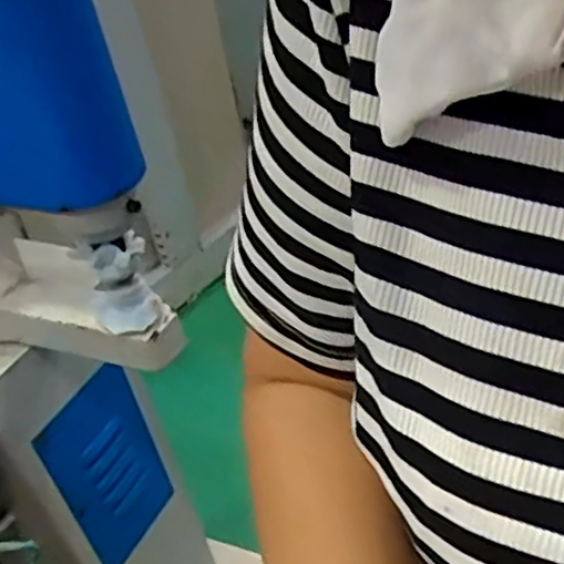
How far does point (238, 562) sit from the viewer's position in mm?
1172

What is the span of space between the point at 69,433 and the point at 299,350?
0.546m

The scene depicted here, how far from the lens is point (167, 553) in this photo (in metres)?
1.053

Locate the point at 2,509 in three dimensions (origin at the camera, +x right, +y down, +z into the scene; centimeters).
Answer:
(-29.3, 24.1, 78.6)

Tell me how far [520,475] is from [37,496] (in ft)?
2.261

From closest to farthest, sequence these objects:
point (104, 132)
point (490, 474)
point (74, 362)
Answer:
point (490, 474)
point (104, 132)
point (74, 362)

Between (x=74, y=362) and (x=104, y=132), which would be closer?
(x=104, y=132)

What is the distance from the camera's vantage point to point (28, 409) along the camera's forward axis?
72.6 centimetres

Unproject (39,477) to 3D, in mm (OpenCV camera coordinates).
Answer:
(-245, 199, 754)

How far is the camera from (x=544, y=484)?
0.539ft

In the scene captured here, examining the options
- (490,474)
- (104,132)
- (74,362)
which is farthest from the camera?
(74,362)

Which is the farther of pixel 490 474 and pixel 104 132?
pixel 104 132

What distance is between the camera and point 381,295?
20.2cm

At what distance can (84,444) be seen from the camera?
2.620ft

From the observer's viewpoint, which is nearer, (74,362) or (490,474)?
(490,474)

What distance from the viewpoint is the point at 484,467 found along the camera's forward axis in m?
0.173

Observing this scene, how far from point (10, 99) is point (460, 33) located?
0.480 metres

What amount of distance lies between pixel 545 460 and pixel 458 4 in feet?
0.343

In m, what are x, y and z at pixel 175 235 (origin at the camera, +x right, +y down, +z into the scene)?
(-0.250, -0.105, 1.830)

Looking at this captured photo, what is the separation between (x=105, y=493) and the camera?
2.760ft

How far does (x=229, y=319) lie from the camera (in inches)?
70.79

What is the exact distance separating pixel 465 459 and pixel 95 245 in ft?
1.506

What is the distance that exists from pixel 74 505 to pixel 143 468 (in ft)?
0.341
